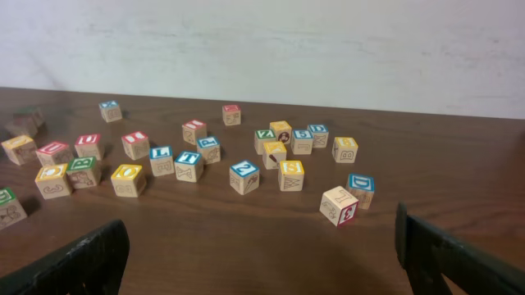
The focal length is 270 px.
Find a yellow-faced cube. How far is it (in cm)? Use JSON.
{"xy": [345, 144], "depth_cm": 40.7}
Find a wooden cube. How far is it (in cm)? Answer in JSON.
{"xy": [340, 203], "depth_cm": 30.3}
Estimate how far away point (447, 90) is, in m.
0.576
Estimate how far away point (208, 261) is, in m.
0.269
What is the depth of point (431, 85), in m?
0.572
